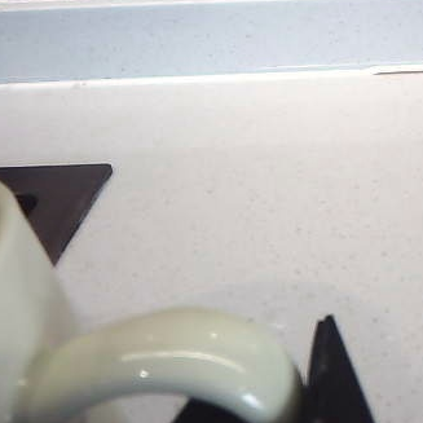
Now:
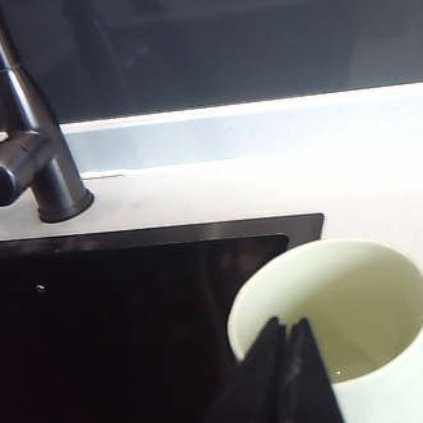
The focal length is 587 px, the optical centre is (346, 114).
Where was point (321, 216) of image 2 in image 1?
[107, 169]
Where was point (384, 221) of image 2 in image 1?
[207, 181]
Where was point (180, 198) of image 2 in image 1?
out of view
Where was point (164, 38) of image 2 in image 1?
out of view
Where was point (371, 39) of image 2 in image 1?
out of view
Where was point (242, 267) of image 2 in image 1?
out of view
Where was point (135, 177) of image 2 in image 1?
out of view
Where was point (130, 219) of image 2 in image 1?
out of view
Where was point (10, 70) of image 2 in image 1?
out of view
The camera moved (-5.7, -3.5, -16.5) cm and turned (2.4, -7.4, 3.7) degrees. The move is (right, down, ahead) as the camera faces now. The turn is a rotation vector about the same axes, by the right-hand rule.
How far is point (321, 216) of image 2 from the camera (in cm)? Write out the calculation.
In image 1: (107, 169)
Lens distortion: small
Without the rotation = (107, 169) rotated by (-2.4, 7.4, -3.7) degrees = (195, 203)
Shift in x = 195 - 321 = -126 px
Pixels from centre = 195 - 346 = -151 px
Depth = (focal length * move right - pixels from centre * move ahead) / shift = (587 * (-5.7) - (-151) * (-16.5)) / (-126) = (-3345.9 - 2491.5) / (-126) = -5837.4 / (-126) = 46.3 cm
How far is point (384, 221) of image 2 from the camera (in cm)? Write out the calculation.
In image 1: (207, 181)
Lens distortion: small
Without the rotation = (207, 181) rotated by (-2.4, 7.4, -3.7) degrees = (290, 211)
Shift in x = 290 - 384 = -94 px
Pixels from centre = 290 - 346 = -56 px
Depth = (focal length * move right - pixels from centre * move ahead) / shift = (587 * (-5.7) - (-56) * (-16.5)) / (-94) = (-3345.9 - 924) / (-94) = -4269.9 / (-94) = 45.4 cm
